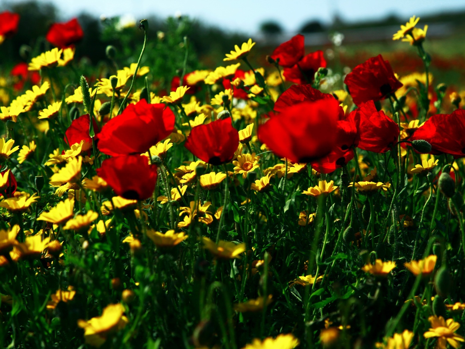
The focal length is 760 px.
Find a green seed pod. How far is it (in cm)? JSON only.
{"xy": [85, 93], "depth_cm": 65.4}
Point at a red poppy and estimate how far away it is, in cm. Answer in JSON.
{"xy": [457, 132], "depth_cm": 64.2}
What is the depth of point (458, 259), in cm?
70.1
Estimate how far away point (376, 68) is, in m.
0.73
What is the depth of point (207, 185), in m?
0.66
